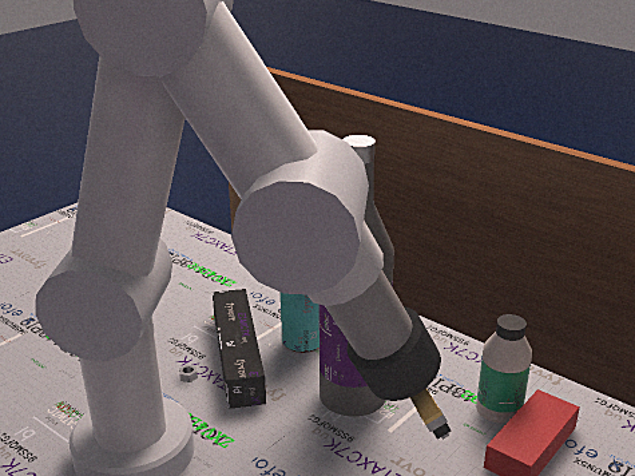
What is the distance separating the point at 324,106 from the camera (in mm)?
1434

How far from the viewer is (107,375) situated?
2.433 ft

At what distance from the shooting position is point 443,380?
936 millimetres

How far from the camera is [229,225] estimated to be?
2975 mm

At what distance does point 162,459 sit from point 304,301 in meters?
0.256

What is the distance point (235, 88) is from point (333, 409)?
16.75 inches

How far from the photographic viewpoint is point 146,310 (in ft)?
2.303

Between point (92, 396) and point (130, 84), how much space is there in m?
0.307

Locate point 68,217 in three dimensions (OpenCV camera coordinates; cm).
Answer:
(-38.8, -3.1, 131.2)

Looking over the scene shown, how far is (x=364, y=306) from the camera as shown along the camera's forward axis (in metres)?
0.648

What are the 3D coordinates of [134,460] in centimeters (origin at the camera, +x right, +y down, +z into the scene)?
(-17.4, 21.1, 77.5)

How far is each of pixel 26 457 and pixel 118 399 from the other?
0.507ft

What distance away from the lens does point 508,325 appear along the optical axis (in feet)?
2.730

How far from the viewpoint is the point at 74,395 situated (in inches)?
36.17

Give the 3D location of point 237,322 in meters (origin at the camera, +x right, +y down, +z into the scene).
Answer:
(-0.095, 0.101, 0.974)

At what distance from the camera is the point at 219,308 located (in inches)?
39.48
